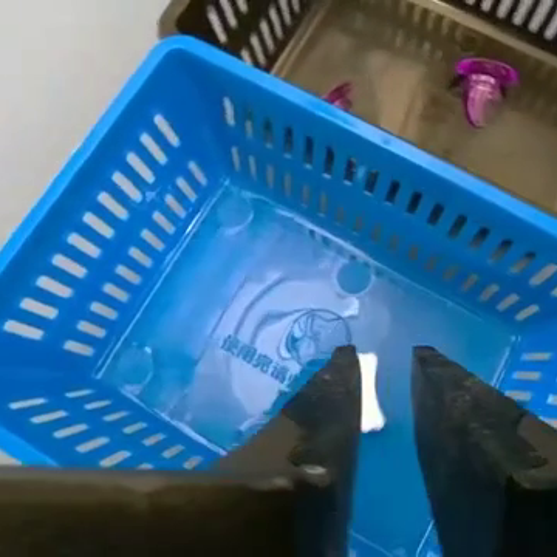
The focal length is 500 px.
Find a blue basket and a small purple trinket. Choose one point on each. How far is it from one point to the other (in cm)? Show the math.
Blue basket: at (245, 237), depth ~ 18.1 cm
Small purple trinket: at (485, 76), depth ~ 19.2 cm
Gap across the image ~ 11.0 cm
Depth gap = 19.2 - 18.1 = 1.1 cm
Total distance = sqrt(gap across the image**2 + depth gap**2) = sqrt(11.0**2 + 1.1**2) = 11.1 cm
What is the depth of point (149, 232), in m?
0.164
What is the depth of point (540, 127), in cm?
19.4
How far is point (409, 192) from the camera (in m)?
0.138
